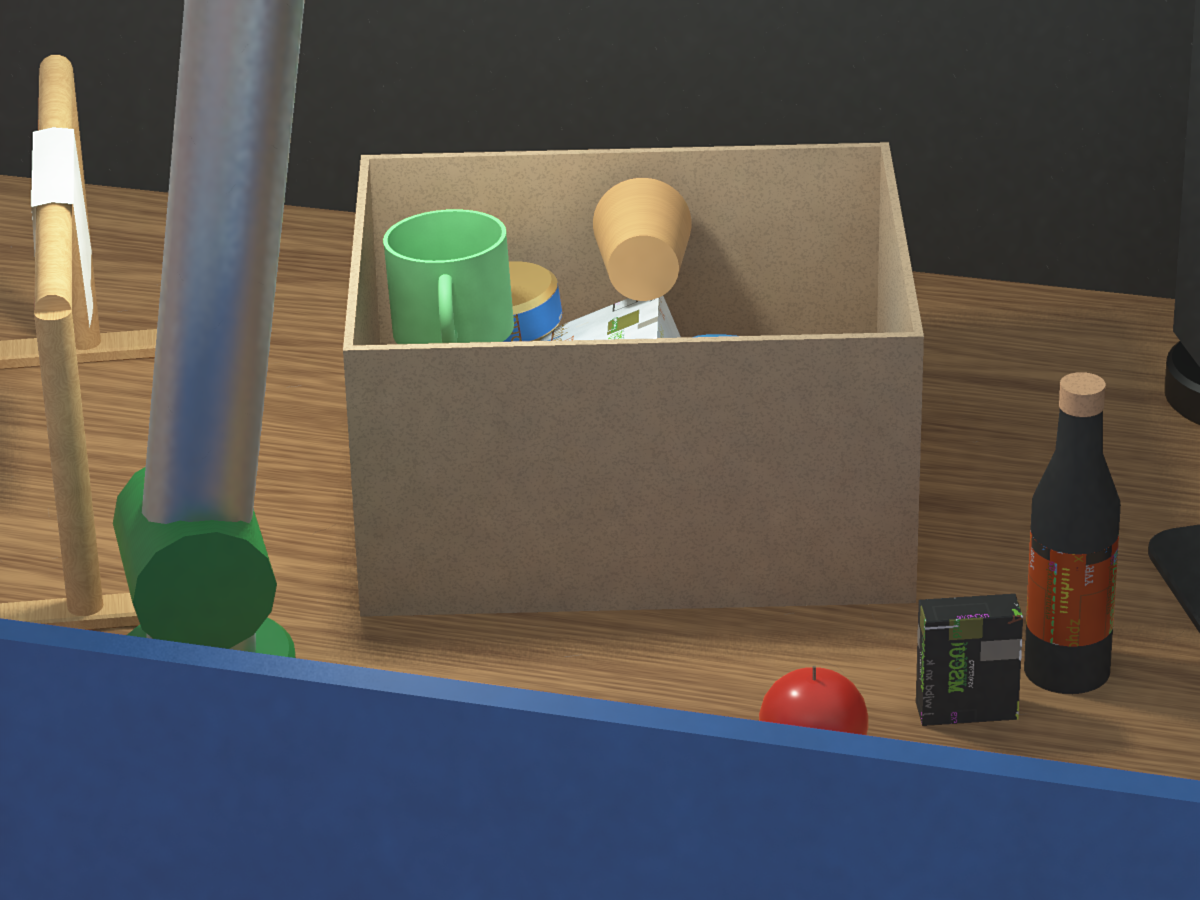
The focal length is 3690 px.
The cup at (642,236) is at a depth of 271 cm.
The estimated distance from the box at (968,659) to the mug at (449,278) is 46 cm.
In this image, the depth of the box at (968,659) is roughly 250 cm.
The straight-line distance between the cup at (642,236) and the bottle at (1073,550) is 43 cm.
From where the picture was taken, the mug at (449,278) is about 264 cm away.
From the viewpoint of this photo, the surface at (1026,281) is 306 cm away.
